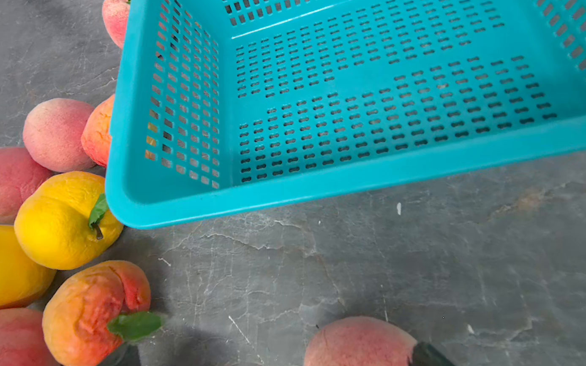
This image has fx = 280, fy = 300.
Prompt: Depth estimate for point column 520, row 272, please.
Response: The range from the camera to point column 520, row 272 is 200 millimeters.

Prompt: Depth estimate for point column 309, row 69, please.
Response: The range from the camera to point column 309, row 69 is 288 millimeters.

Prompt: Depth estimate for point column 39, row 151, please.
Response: The range from the camera to point column 39, row 151 is 257 millimeters.

